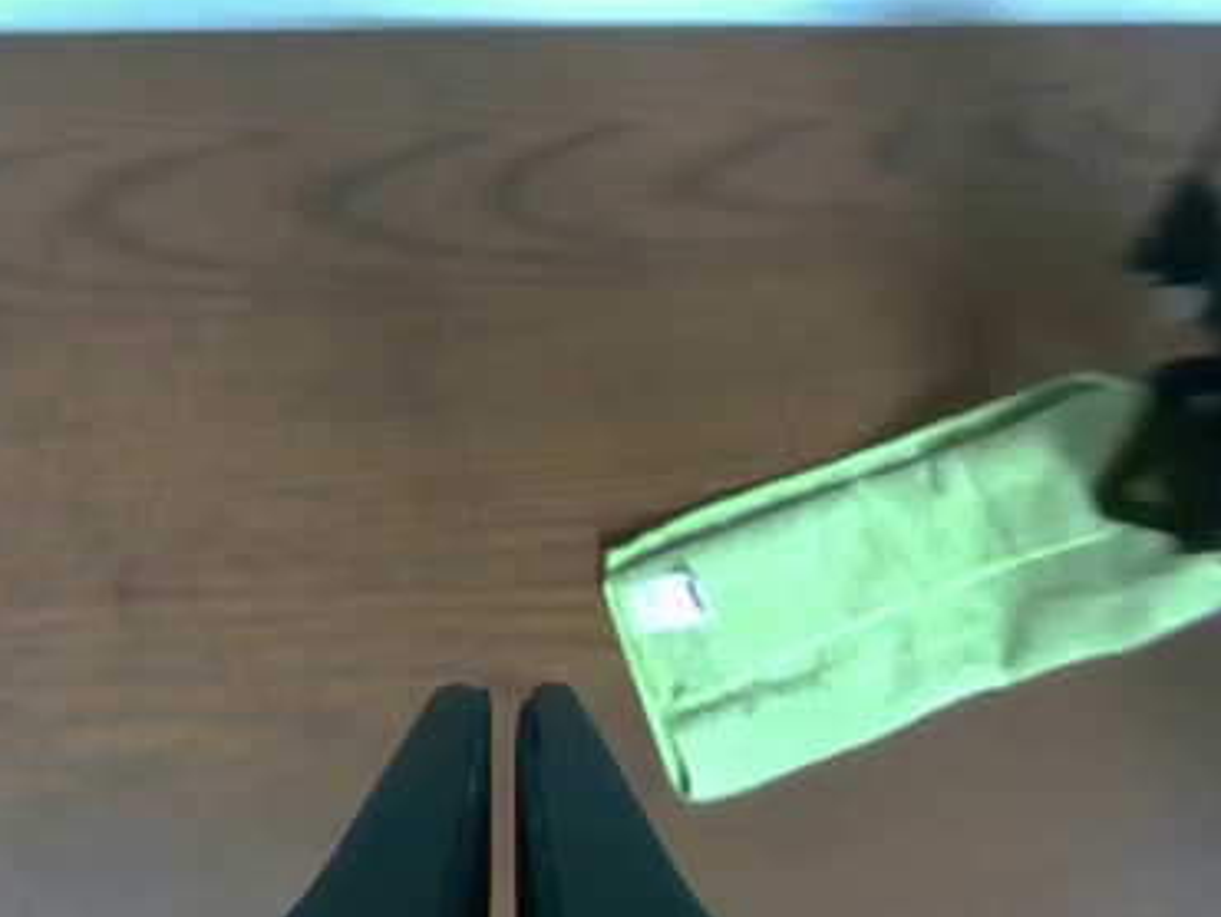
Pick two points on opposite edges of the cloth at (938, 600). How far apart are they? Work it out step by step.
True size: about 12.6 cm
Edges: (881, 445), (972, 693)
Size in the image = sqrt((972 - 881)^2 + (693 - 445)^2) = 264 px
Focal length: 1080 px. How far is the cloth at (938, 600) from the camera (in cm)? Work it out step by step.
Distance from the camera = focal length * true size / size in the image = 1080 * 12.6 / 264 = 51.5 cm
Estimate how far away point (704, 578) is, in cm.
50.0
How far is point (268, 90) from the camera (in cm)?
55.6
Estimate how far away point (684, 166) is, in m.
0.60
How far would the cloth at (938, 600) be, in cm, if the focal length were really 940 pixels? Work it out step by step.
Distance from the camera = focal length * true size / size in the image = 940 * 12.6 / 264 = 44.9 cm
